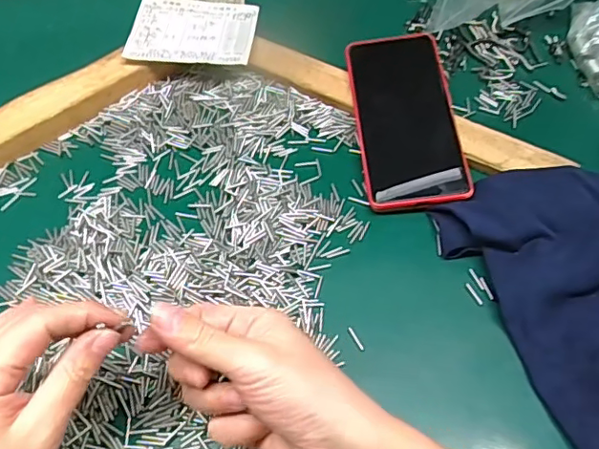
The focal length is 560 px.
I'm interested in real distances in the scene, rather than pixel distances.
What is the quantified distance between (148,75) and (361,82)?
0.186 meters

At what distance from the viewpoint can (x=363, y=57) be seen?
48.3 centimetres

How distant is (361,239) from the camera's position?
413 mm

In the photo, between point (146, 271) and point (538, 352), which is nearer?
point (538, 352)

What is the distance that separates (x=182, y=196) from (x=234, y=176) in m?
0.043

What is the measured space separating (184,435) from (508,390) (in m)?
0.198

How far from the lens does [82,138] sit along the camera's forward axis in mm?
469

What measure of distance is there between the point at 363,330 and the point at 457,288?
0.073 m

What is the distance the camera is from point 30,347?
25.1 cm

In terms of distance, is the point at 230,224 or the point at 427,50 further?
the point at 427,50

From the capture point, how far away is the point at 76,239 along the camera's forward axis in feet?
1.334

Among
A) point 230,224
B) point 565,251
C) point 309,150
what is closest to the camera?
point 565,251

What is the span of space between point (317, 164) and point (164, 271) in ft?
0.488

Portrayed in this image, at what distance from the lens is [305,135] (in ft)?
1.541

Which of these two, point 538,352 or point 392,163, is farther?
point 392,163

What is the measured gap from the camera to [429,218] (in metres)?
0.418

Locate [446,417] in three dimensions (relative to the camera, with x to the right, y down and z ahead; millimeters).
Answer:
(89, 116, 341)

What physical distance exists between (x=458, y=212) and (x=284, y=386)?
0.651 feet

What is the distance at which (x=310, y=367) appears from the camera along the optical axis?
277 mm

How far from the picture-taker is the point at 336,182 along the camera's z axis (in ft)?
1.451

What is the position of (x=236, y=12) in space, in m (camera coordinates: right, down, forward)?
(-0.059, -0.197, 0.523)

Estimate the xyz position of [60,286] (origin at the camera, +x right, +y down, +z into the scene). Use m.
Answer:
(-0.165, 0.043, 0.387)

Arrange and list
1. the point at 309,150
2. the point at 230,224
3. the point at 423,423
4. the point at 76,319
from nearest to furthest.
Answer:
1. the point at 76,319
2. the point at 423,423
3. the point at 230,224
4. the point at 309,150
